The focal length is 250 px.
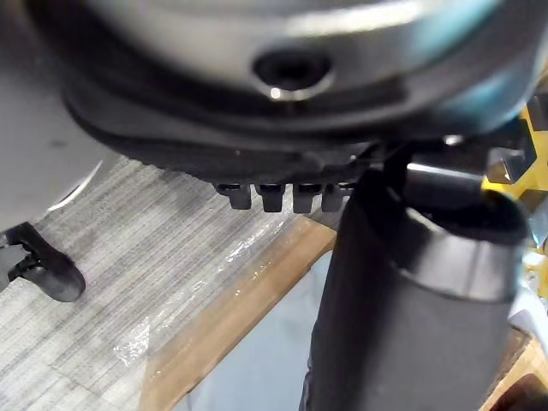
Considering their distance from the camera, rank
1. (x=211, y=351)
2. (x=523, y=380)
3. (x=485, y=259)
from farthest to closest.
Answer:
(x=211, y=351), (x=523, y=380), (x=485, y=259)

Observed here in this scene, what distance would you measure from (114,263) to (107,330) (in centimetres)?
16.9

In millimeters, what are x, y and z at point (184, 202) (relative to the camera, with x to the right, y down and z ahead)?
(-235, -41, 599)

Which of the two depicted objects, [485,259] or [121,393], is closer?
[485,259]

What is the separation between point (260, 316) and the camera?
1.591 feet

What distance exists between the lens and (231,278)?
639 mm

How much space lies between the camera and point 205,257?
64.9 centimetres

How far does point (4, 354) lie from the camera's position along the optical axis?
54.2cm

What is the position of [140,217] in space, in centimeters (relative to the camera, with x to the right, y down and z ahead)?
(-32.3, -0.7, 57.6)

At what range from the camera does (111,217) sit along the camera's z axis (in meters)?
0.557

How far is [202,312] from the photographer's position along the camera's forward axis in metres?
0.616

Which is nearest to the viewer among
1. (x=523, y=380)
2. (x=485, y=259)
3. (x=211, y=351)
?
(x=485, y=259)

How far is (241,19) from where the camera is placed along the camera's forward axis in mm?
44

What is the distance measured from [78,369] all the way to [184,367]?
0.971 feet

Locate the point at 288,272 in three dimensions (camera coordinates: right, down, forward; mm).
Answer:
(7, 108, 525)

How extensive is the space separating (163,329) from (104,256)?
232mm

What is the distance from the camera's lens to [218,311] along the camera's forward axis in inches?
22.94

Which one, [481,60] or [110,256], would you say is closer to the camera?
[481,60]

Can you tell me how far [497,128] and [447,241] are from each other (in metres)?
0.029

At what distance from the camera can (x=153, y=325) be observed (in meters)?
0.645

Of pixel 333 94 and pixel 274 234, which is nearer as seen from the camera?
pixel 333 94

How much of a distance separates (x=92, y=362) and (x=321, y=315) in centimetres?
77.3

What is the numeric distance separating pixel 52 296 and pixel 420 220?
0.707 meters
